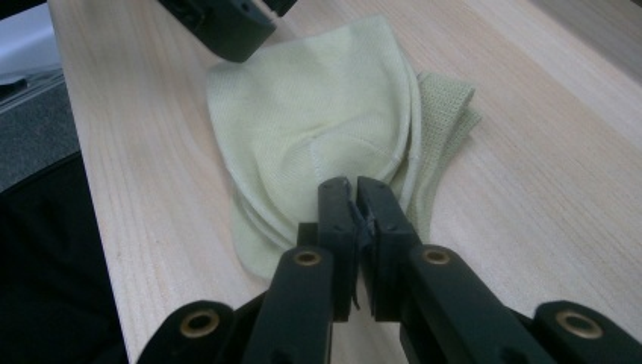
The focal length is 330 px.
Q: Is it the case that point <359, 175> lies farther from the camera than point <152, 65>? Return a boolean.
A: False
Q: How far away does point <509, 269> sit from the point where this was shot? Give it in centimeters. Leave out the unit.
A: 10.7
Q: distance from camera to point <350, 338>? Give it in centimeters. Leave out the unit.
A: 10.5
Q: Distance from camera: which is greater, point <489, 172> or point <82, 225>?
A: point <82, 225>
Q: What is the distance between the camera and point <130, 334>? Give it in centimeters. Leave out the unit.
A: 11.3
